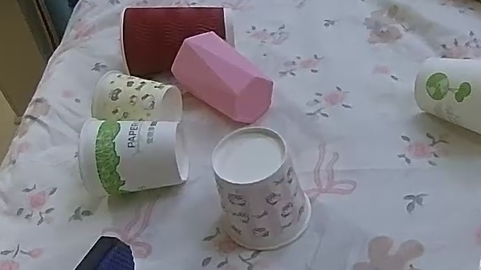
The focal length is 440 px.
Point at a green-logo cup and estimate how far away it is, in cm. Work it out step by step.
Location: (467, 99)
Edge pixels: (465, 129), (468, 58)
Size in the image = √((468 − 465)² + (129 − 58)²) = 71 px
Actual size ≈ 6.0 cm
Distance = focal length × actual size / size in the image = 440 × 6.0 / 71 = 37.2 cm
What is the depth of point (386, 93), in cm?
42.6
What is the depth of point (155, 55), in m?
0.453
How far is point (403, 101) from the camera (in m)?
0.415
